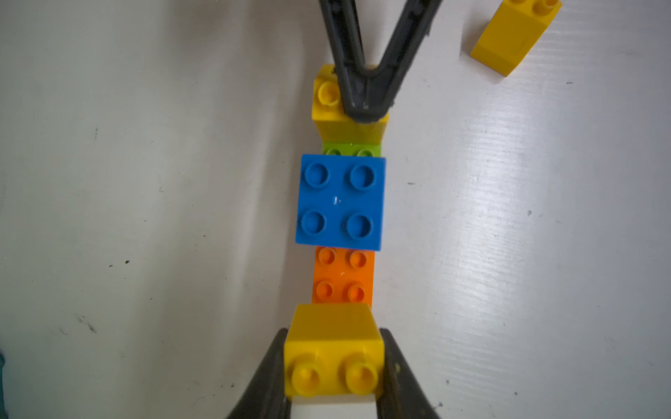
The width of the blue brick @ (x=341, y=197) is 3.7 cm.
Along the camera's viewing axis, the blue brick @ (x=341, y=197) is 10.1 cm out.
